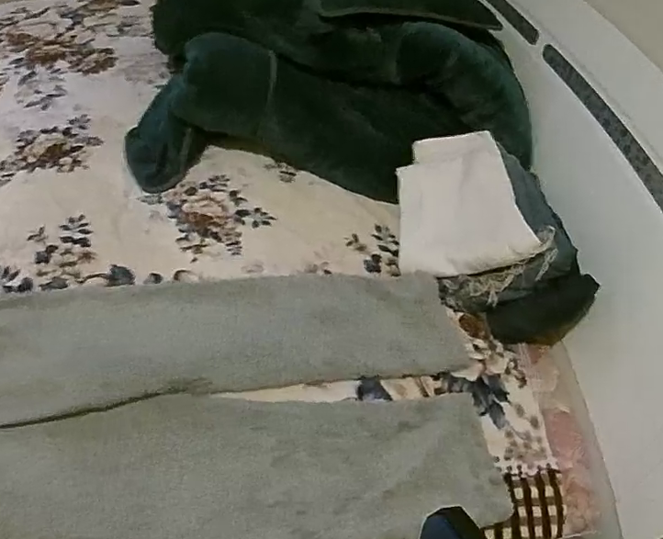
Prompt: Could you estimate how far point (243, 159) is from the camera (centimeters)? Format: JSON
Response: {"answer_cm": 108.3}

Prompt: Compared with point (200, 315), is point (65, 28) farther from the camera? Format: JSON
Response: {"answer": true}

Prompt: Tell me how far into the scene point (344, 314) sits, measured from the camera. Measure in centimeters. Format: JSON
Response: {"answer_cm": 88.5}

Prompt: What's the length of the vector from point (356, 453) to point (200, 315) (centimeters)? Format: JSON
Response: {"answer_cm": 30.9}

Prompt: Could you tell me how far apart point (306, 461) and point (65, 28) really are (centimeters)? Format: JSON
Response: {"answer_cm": 137.8}

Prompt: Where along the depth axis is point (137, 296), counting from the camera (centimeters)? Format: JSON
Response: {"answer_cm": 82.4}

